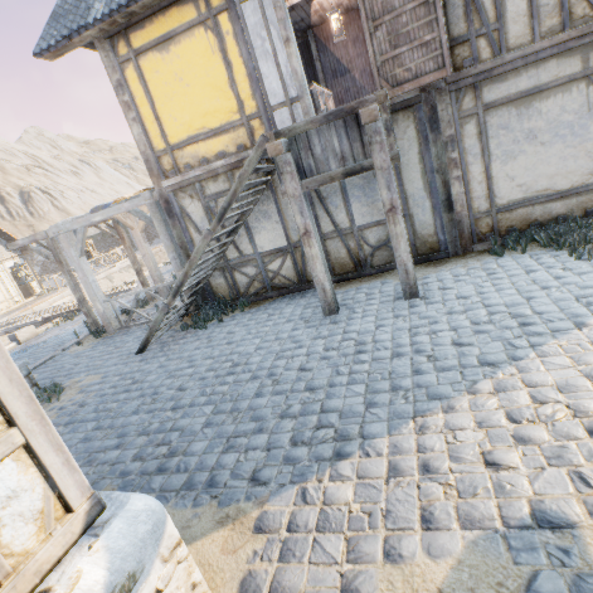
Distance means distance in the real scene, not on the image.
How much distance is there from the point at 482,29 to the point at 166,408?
7636 millimetres

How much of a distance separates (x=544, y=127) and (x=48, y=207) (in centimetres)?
7815

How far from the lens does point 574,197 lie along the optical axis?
726 centimetres

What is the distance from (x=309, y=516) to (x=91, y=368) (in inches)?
277

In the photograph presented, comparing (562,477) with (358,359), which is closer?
(562,477)

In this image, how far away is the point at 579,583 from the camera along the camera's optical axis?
2.04m

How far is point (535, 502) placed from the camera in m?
2.56

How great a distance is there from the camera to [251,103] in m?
7.99

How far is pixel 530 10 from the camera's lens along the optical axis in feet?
21.6

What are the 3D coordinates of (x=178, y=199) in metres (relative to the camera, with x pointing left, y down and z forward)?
(2.58, -2.07, 8.96)

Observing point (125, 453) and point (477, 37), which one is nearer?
point (125, 453)

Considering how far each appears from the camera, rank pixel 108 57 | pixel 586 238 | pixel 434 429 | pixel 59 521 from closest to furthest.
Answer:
pixel 59 521
pixel 434 429
pixel 586 238
pixel 108 57

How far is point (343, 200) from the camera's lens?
816 cm

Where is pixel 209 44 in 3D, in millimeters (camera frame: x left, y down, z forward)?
(1606, -4606, 7803)

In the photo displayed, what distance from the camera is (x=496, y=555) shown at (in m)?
2.31

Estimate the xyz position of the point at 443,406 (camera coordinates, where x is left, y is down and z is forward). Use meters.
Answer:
(-1.41, 1.06, 3.78)

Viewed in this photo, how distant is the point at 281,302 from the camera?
869cm

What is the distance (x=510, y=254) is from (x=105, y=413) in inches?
284

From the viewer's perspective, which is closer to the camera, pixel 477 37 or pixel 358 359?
pixel 358 359

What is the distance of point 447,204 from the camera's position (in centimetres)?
772

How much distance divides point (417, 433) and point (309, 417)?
3.98 feet

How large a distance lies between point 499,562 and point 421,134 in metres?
6.88

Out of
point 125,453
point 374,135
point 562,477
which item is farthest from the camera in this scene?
point 374,135
